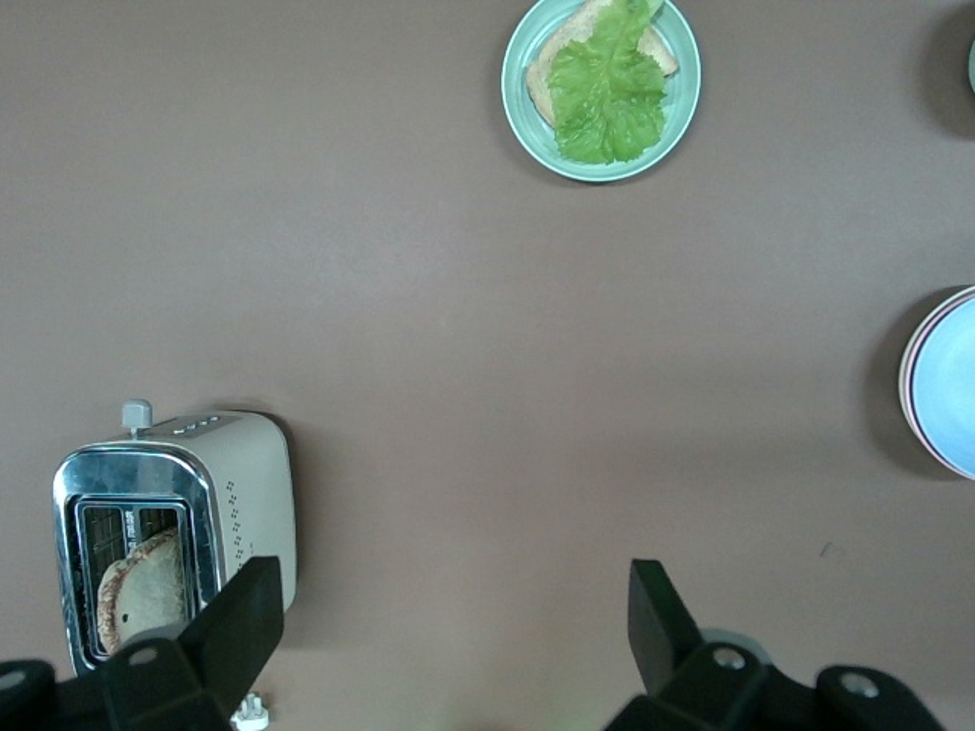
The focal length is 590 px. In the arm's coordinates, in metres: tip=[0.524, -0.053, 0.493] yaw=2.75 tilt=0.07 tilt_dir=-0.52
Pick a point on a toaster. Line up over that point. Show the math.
Toaster: pixel (204, 478)
Where the gripper would land: (515, 392)
Gap right in the image: about -0.267 m
Gap up in the image: about -0.054 m
Image right, in the arm's axes = (cos(yaw), sin(yaw)) = (cos(2.75), sin(2.75)) = (-0.924, 0.382)
Image up, in the arm's axes = (-sin(yaw), cos(yaw)) = (-0.382, -0.924)
Move = gap right * image right + gap up * image up = -0.267 * (-0.924, 0.382) + (-0.054) * (-0.382, -0.924) = (0.267, -0.052) m
Goal = tip + move = (0.524, -0.053) + (0.267, -0.052) = (0.791, -0.105) m
Length of the move = sqrt(0.267^2 + (-0.052)^2) = 0.272 m
Lined up before moving (within 0.02 m)? 0.272 >= 0.02, so no
